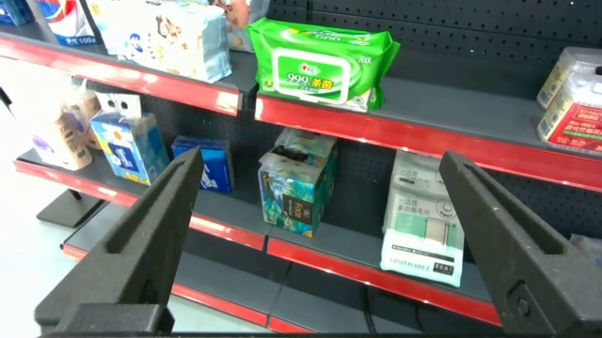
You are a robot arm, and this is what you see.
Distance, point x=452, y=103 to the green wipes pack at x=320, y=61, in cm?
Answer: 23.3 cm
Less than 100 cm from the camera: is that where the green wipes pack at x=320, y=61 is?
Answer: yes
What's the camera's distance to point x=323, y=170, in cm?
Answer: 66.7 cm
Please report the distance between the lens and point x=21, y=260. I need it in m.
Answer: 1.111 m
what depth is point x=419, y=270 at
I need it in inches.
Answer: 26.7 in
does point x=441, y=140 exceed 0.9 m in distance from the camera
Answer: no
